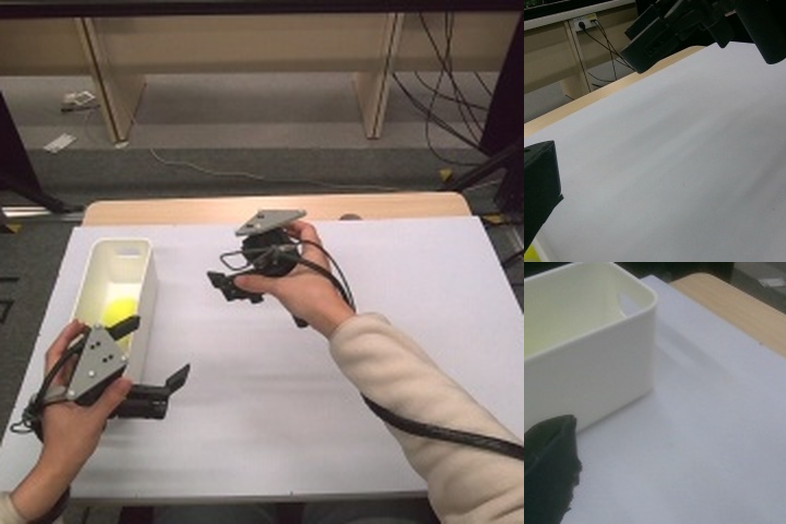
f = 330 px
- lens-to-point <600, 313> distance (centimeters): 32
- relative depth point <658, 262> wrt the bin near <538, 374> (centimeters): 116
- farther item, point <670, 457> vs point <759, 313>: point <759, 313>
